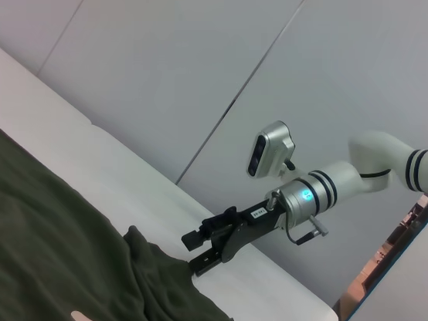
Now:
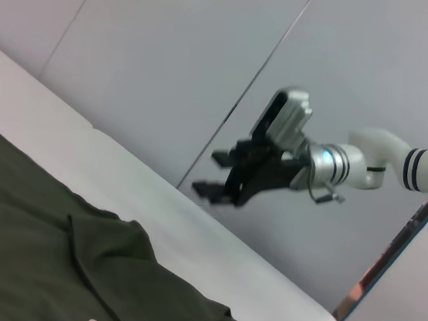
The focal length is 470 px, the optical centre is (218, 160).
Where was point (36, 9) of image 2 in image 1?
[35, 7]
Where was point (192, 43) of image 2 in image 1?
[191, 40]
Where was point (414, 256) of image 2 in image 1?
[415, 256]
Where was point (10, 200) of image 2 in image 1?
[7, 189]
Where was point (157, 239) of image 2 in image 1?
[156, 232]
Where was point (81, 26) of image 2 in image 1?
[80, 24]
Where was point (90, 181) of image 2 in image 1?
[89, 175]
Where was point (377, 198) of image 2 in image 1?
[376, 193]
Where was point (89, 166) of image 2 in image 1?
[87, 160]
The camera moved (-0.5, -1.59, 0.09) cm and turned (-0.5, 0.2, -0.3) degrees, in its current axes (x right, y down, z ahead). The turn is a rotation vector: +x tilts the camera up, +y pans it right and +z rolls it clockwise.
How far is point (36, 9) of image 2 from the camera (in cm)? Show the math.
In image 1: (35, 7)
Lens distortion: small
Corrected for the turn = (35, 7) rotated by (0.5, -0.2, 0.3) degrees = (33, 1)
Parallax in y = 1 - 9 = -8 px, too small to triangulate
Estimated depth ~ 98.8 cm
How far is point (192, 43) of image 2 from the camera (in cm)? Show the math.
In image 1: (191, 40)
Lens distortion: small
Corrected for the turn = (191, 40) rotated by (0.5, -0.2, 0.3) degrees = (190, 35)
Parallax in y = 35 - 43 = -8 px, too small to triangulate
Estimated depth ~ 91.9 cm
